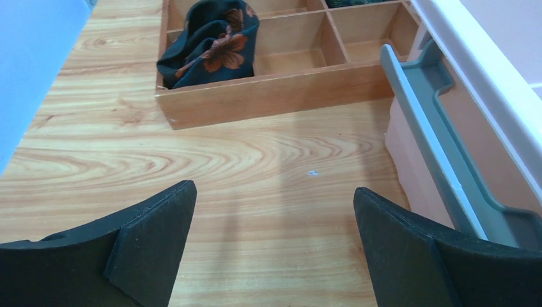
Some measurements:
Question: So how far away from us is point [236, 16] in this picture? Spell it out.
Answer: Twenty-six centimetres

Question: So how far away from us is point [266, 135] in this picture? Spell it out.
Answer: Twenty-seven centimetres

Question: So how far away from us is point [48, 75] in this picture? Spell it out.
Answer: Thirty-six centimetres

